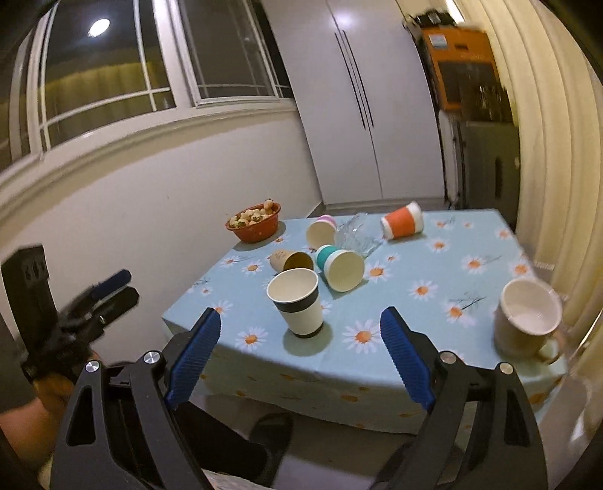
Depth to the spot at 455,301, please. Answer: 30.1 cm.
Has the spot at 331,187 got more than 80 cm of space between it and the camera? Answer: Yes.
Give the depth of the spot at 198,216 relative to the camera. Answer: 89.6 cm.
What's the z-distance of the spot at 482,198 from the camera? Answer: 91.6 cm.
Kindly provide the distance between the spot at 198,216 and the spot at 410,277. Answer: 82.8 cm.
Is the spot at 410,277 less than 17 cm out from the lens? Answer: No.
